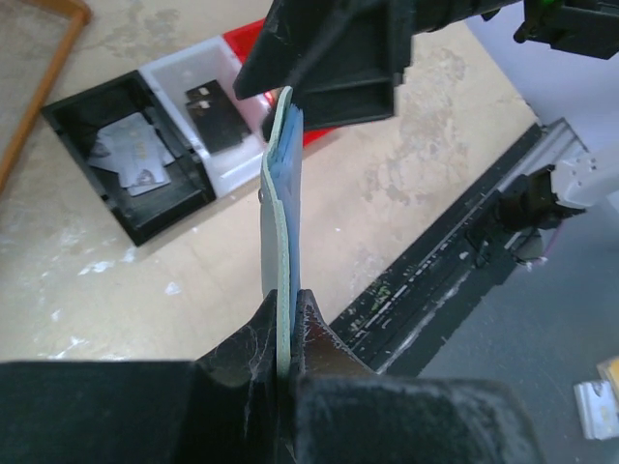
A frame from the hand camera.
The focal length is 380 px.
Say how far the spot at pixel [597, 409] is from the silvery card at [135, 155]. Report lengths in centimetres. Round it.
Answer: 84 centimetres
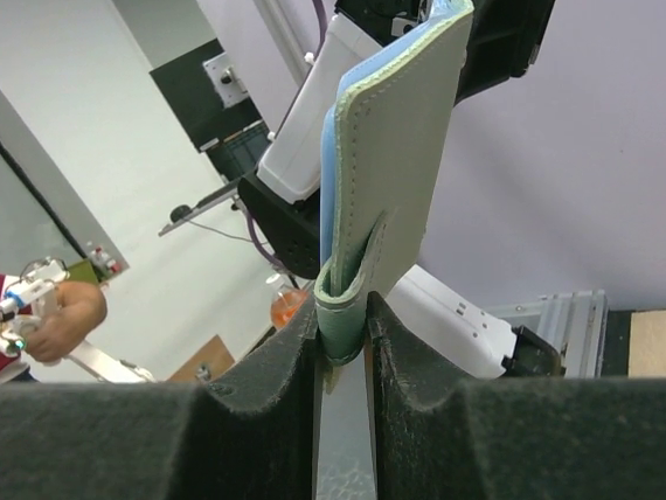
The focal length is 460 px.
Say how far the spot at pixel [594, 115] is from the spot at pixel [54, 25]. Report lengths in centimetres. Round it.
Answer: 286 centimetres
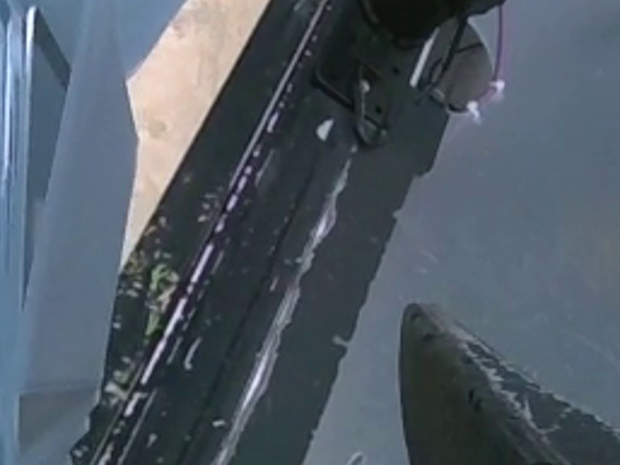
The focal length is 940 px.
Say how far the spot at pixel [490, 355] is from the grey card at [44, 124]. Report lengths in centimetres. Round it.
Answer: 6 centimetres
